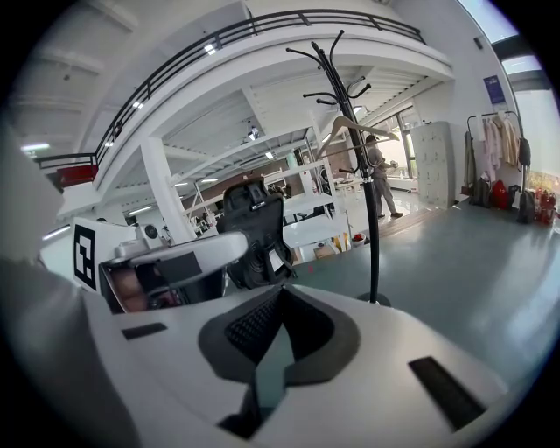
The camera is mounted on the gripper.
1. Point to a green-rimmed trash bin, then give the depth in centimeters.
I don't see any green-rimmed trash bin in this image.
